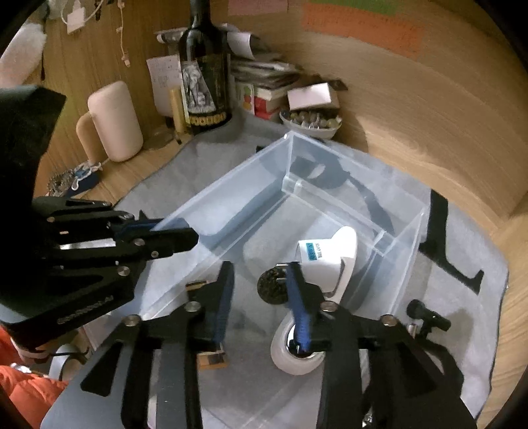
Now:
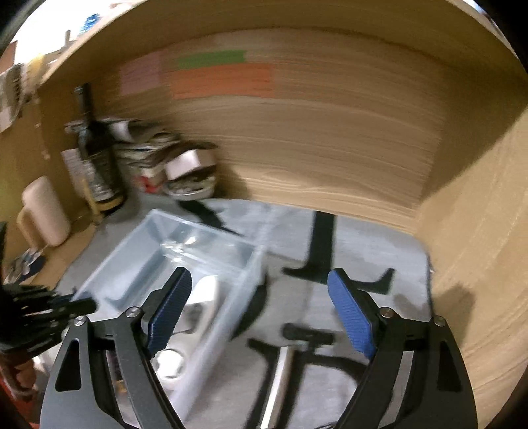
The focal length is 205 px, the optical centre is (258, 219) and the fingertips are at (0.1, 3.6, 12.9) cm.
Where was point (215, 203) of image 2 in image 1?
[338, 147]
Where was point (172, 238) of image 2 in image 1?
[297, 172]
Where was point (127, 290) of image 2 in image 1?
[229, 225]
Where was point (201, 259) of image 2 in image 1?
[330, 206]
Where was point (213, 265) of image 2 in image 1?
[342, 215]
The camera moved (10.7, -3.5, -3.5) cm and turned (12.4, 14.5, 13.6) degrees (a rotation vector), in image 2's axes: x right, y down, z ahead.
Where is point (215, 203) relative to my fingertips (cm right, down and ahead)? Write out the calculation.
In image 1: (338, 147)
Lens distortion: too large to triangulate
Depth by eye ≈ 37.7 cm
Right of the camera = (x − centre x) × depth ÷ focal length = (215 − 258) × 37.7 ÷ 205 = -7.9 cm
Down from the camera = (y − centre y) × depth ÷ focal length = (203 − 219) × 37.7 ÷ 205 = -2.9 cm
Offset = (right, down, depth) − fingertips = (-7.9, -2.9, 37.7) − (0.1, 3.6, 12.9) = (-8.0, -6.5, 24.8) cm
Is that point where the fingertips would close? no
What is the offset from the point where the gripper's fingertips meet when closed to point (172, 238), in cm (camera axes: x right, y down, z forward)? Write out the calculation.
In image 1: (297, 172)
Lens distortion: too large to triangulate
Depth by eye ≈ 27.4 cm
Right of the camera ≈ -12.2 cm
Down from the camera ≈ 2.7 cm
Offset = (right, down, depth) − fingertips = (-12.2, 2.7, 27.4) − (0.1, 3.6, 12.9) = (-12.3, -0.9, 14.5) cm
Is that point where the fingertips would close? no
